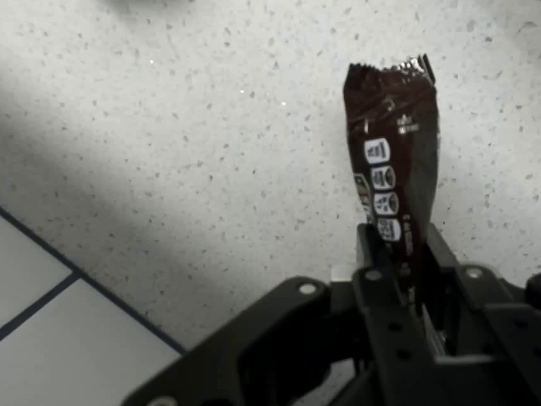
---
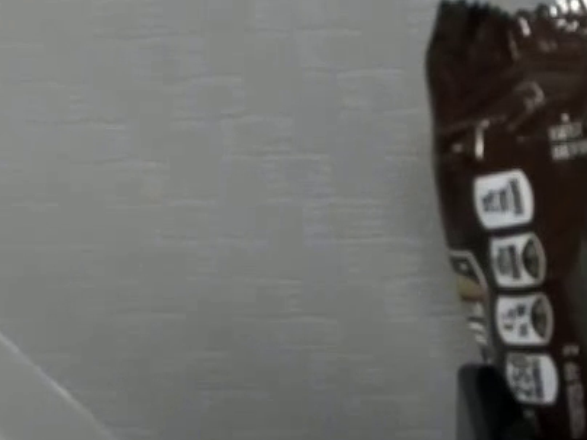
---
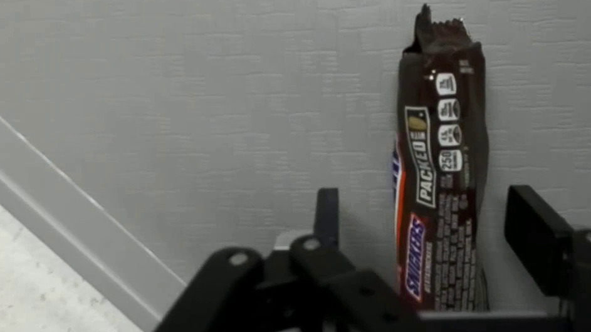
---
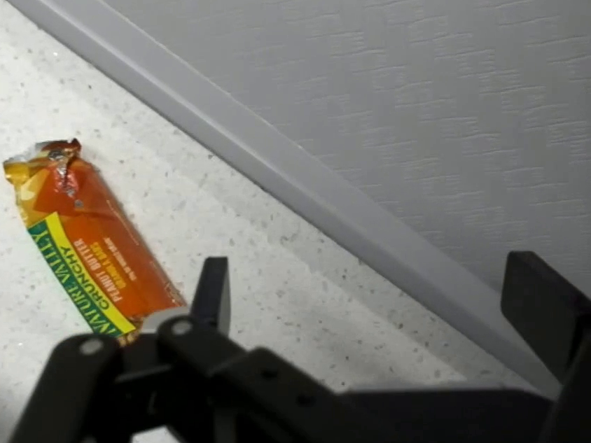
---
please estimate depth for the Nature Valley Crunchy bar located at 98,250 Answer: 0.230 meters
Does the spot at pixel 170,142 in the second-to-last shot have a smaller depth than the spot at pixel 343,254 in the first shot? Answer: yes
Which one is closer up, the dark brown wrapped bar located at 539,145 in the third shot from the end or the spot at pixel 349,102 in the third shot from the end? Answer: the dark brown wrapped bar located at 539,145 in the third shot from the end
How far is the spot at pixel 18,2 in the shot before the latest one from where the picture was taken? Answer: 0.204 meters
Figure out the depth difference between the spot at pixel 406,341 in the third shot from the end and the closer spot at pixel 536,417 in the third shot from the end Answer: 0.075 meters
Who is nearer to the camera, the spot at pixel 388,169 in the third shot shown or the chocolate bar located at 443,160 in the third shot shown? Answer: the chocolate bar located at 443,160 in the third shot shown
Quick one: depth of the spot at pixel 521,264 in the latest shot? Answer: 0.152 meters
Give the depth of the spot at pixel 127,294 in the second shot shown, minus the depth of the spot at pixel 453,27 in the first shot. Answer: 0.039 meters
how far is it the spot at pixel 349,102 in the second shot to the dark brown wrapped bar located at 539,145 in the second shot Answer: 0.079 meters
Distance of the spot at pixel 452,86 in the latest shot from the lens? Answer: 0.211 meters
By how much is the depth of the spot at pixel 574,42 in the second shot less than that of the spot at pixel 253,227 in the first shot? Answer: 0.106 meters
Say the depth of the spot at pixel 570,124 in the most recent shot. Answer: 0.210 meters
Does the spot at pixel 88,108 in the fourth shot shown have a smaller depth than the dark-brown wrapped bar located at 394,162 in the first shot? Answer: no
